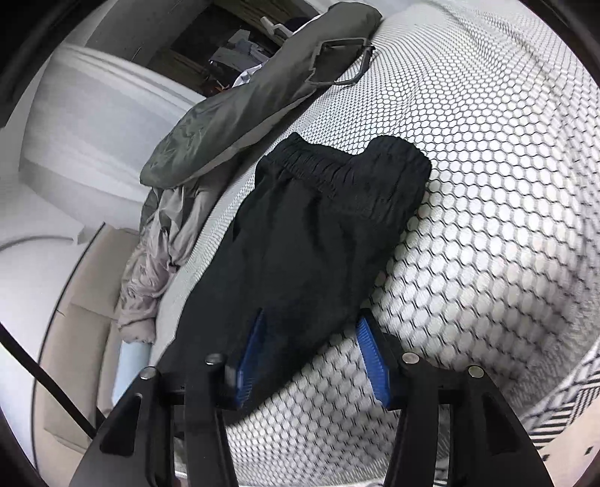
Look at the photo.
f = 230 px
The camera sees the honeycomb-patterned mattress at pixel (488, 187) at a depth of 106 millimeters.
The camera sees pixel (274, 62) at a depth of 375 millimeters.
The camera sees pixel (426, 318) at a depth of 113 millimeters.
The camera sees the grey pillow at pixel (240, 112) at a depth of 441 millimeters.
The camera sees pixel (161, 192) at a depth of 951 millimeters.
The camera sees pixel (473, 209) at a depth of 111 millimeters.
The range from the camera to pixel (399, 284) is 135 millimeters.
